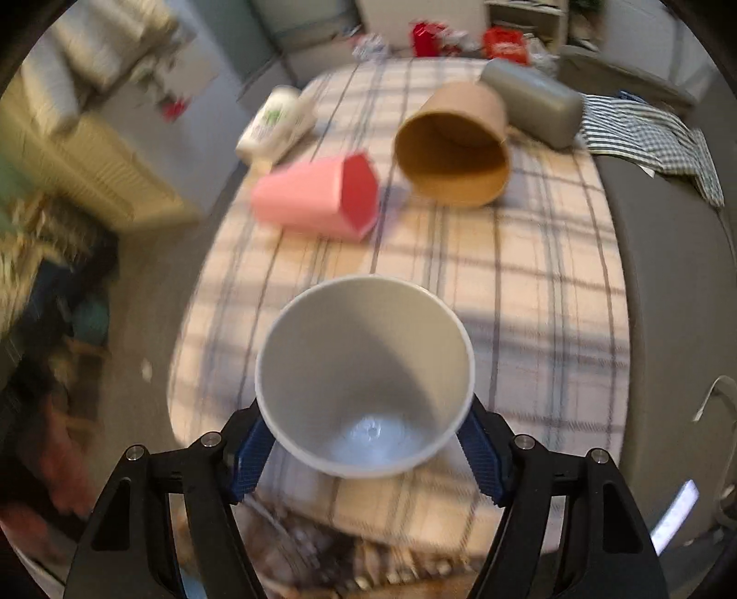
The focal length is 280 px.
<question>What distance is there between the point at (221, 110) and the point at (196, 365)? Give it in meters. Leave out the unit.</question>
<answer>1.398</answer>
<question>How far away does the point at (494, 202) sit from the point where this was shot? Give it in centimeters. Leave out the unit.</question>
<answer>20.9</answer>
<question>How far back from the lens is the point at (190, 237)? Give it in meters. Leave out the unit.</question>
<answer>1.108</answer>
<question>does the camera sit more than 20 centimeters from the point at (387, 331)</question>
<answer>no</answer>
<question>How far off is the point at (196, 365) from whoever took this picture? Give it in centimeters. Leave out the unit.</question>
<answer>23.1</answer>
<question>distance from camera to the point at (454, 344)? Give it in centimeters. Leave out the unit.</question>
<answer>9.5</answer>
